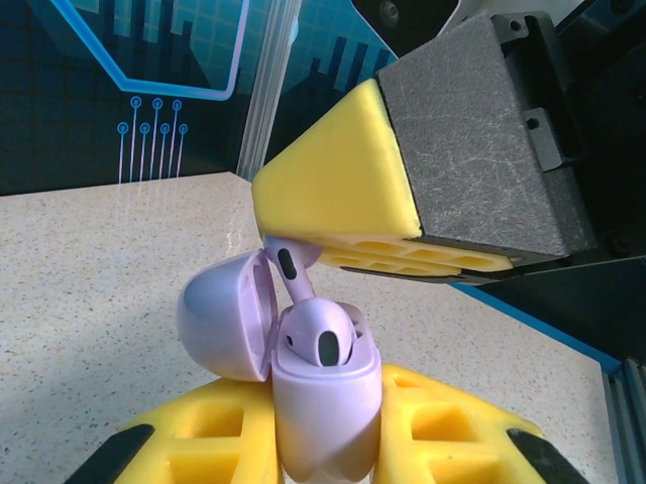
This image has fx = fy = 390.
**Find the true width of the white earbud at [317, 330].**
14 mm

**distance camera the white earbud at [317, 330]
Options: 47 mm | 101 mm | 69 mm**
69 mm

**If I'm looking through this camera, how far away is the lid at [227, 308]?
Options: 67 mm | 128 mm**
67 mm

